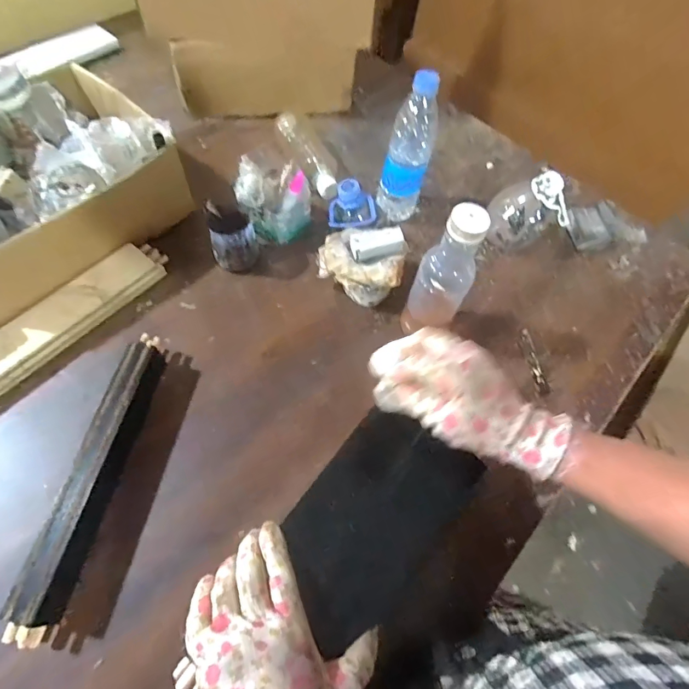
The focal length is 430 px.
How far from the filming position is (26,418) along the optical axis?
493 millimetres

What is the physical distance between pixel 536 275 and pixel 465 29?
136.9 centimetres

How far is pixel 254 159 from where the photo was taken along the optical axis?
754mm

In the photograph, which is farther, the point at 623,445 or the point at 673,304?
the point at 673,304

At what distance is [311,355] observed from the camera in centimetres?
56.8

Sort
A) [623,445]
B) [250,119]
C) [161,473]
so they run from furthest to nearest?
[250,119] → [161,473] → [623,445]

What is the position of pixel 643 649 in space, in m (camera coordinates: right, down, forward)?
(0.163, 0.167, 0.234)

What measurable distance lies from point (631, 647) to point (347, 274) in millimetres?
442

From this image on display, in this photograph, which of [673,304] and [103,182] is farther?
[673,304]

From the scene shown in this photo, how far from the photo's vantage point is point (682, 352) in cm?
156.5

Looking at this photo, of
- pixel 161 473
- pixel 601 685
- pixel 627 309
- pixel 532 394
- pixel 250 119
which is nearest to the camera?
pixel 601 685

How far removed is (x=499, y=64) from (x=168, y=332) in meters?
1.735

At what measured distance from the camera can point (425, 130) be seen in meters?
0.580

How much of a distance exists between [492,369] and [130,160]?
51.1cm

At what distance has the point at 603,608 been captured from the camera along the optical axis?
3.750 ft

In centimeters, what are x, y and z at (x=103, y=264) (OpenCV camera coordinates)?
(-32.2, -10.7, 57.3)

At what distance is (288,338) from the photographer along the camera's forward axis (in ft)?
1.889

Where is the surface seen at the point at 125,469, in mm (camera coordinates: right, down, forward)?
(-234, 134, 459)

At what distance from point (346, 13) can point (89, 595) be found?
83.6cm

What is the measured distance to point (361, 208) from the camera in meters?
0.606

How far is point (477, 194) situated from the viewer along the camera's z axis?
2.471 ft

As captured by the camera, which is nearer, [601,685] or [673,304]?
[601,685]

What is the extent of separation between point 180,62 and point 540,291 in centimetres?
67.5
